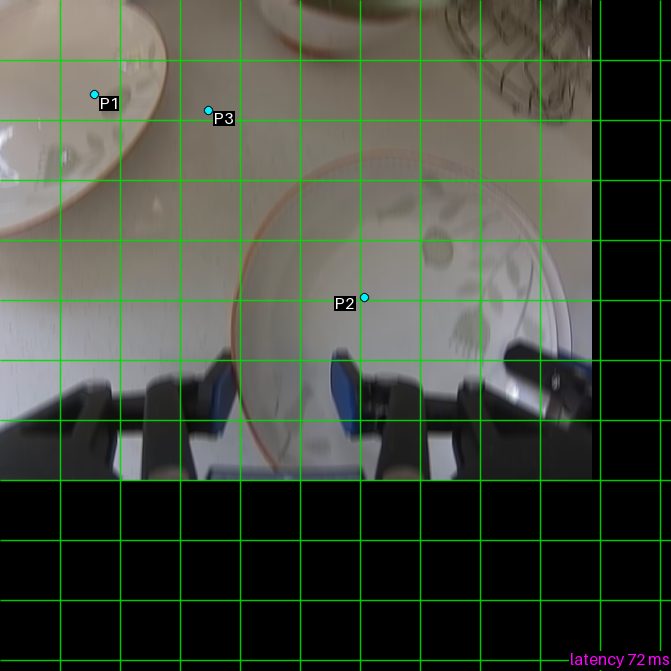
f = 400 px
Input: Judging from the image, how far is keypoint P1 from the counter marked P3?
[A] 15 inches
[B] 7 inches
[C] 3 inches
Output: C
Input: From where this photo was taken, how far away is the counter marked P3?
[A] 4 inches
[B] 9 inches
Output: B
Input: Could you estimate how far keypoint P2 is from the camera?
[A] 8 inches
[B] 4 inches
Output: A
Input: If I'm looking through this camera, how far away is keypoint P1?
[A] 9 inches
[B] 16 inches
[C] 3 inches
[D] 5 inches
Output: A
